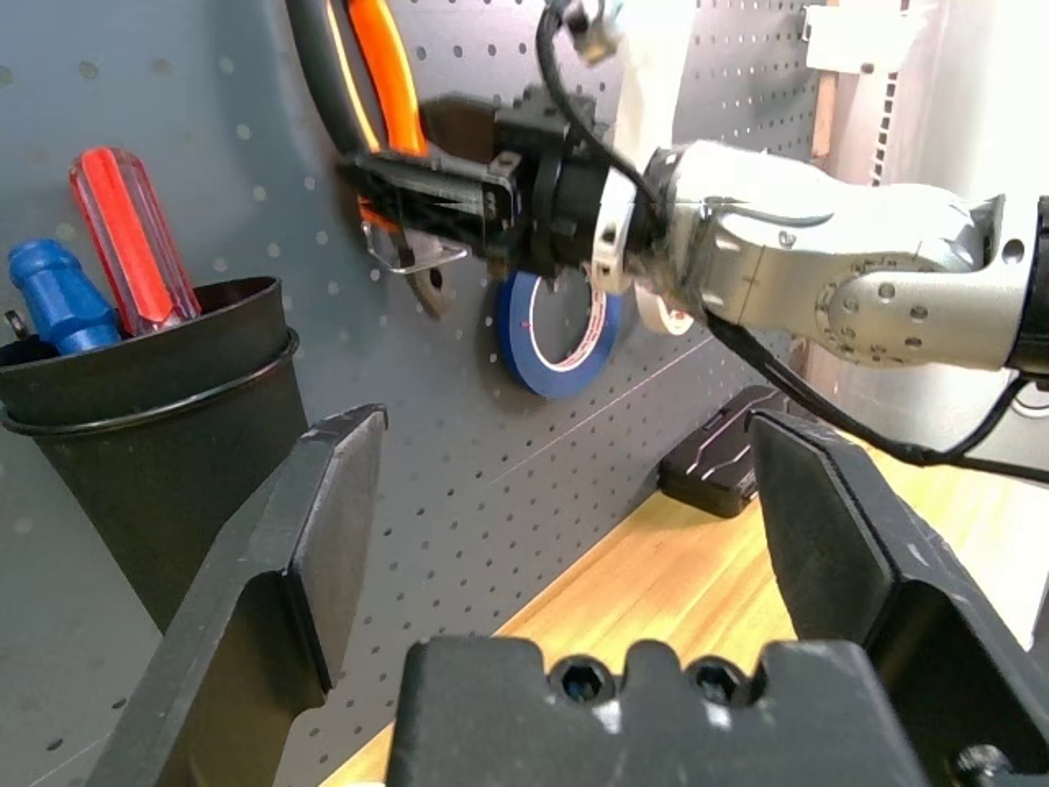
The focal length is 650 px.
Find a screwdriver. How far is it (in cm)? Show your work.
Location: (110, 184)
Opposite edges: (97, 251), (166, 224)
Apparent span = sqrt((166 - 97)^2 + (251 - 224)^2) = 74 px
Actual span ≈ 2.3 cm
Depth = focal length * actual span / apparent span = 650 * 2.3 / 74 = 20.2 cm
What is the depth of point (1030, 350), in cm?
20.1
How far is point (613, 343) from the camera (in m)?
0.457
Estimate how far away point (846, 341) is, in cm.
23.2
